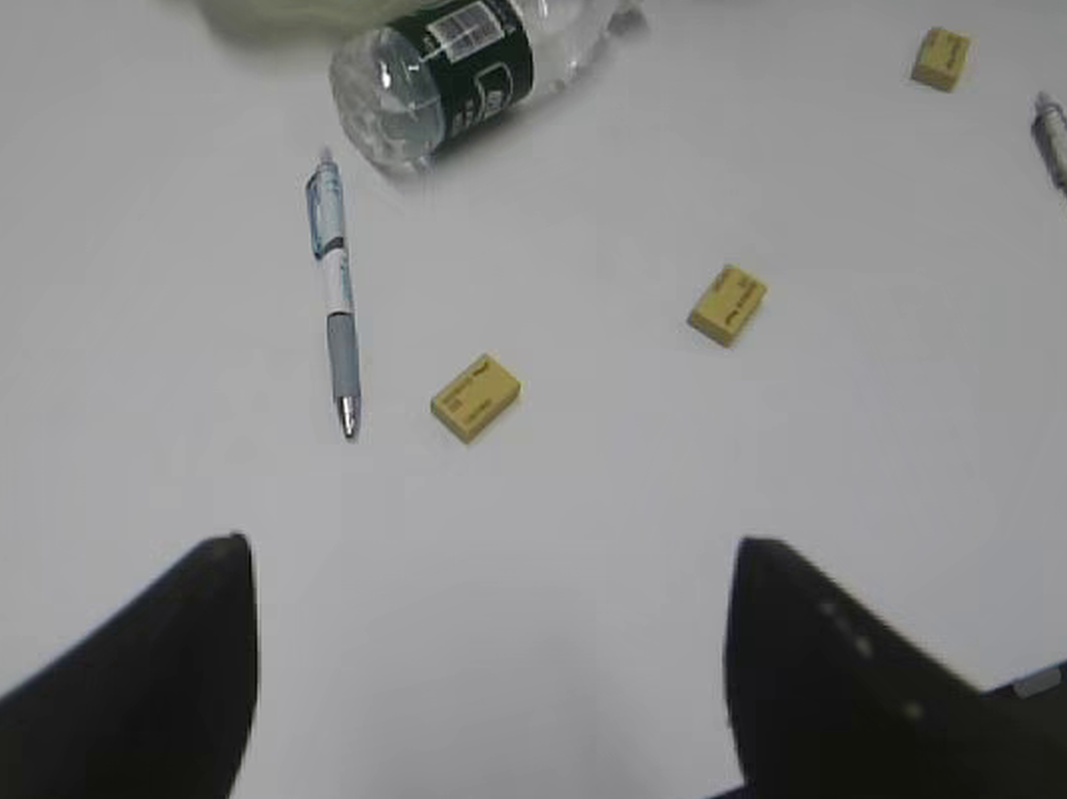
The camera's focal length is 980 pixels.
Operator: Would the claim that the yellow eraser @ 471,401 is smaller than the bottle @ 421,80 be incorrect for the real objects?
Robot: No
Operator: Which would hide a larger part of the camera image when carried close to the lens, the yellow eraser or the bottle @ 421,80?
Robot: The bottle
